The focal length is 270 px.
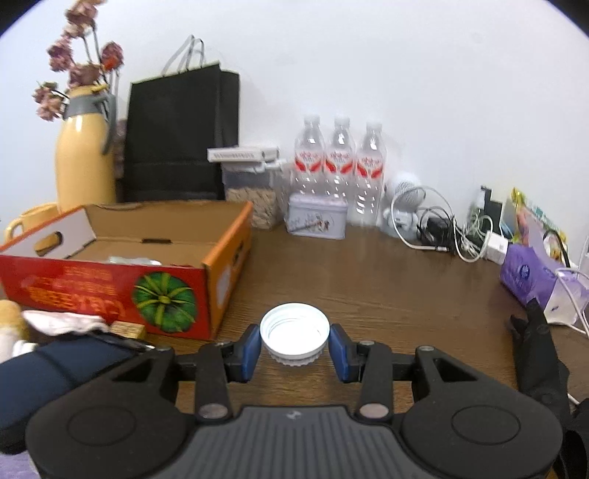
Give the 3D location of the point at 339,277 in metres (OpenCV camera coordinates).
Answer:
(0.057, 0.014, 0.343)

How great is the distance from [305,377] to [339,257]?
0.773ft

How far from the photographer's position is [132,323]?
20.7cm

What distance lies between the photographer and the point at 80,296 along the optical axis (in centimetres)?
19.7

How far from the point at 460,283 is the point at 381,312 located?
16.5 centimetres

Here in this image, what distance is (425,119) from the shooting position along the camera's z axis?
47.6 cm

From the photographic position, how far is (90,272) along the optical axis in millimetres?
185

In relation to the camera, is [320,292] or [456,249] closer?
[320,292]

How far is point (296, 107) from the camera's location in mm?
513

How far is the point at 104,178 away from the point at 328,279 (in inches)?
18.53

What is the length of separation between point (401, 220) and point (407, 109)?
243mm

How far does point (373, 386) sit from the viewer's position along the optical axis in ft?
0.22

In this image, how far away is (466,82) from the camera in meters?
0.41

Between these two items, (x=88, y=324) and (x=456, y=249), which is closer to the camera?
(x=88, y=324)

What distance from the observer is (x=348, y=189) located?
0.52 meters

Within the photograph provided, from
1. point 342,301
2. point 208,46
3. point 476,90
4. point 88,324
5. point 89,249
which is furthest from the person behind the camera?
point 208,46

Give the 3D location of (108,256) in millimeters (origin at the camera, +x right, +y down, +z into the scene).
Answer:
(-287, -14, 353)

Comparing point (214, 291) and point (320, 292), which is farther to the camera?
point (320, 292)

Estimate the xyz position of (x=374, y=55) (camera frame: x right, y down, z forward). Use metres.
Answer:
(0.170, -0.444, 0.435)

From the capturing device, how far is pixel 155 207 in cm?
38.5

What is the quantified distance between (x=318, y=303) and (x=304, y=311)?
5.40 inches

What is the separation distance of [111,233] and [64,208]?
14.8 cm

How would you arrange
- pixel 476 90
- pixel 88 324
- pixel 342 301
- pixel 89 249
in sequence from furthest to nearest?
pixel 476 90, pixel 89 249, pixel 342 301, pixel 88 324
